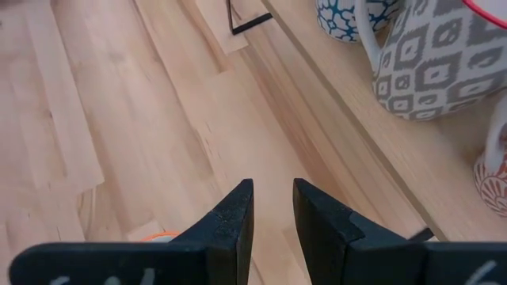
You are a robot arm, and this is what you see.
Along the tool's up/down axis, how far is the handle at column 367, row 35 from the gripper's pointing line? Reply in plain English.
Shift 6.5 cm up to line up.
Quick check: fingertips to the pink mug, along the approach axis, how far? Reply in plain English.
Around 5.7 cm forward.
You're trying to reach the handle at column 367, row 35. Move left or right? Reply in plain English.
Hmm, right.
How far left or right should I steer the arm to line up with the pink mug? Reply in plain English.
My estimate is 14.9 cm to the right.
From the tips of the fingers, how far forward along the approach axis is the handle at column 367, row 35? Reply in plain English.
About 10.7 cm.
